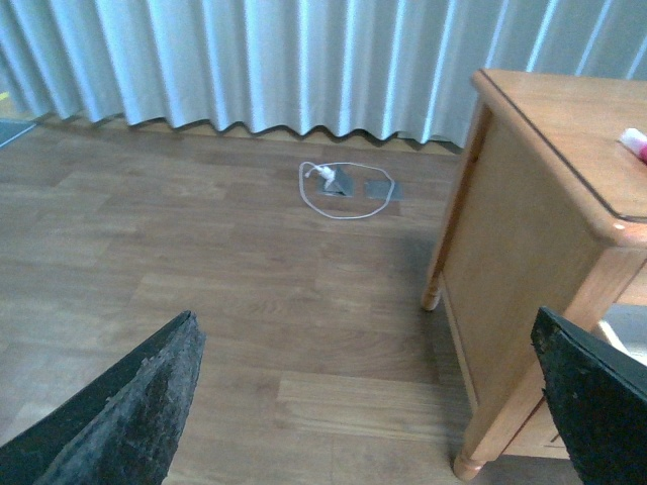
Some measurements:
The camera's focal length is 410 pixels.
- The spot at pixel (463, 55) or the spot at pixel (376, 144): which one is farther away from the camera?
- The spot at pixel (376, 144) is further.
- Let me know the depth of the spot at pixel (417, 73). Measure in m.
- Maybe 1.495 m.
- Tell me the distance from the viewpoint to the spot at pixel (502, 103). Measure in m.
- Close to 0.507 m.
- Find the distance between the spot at pixel (240, 435) and the camera. Measure in m.
- That's 0.679 m.
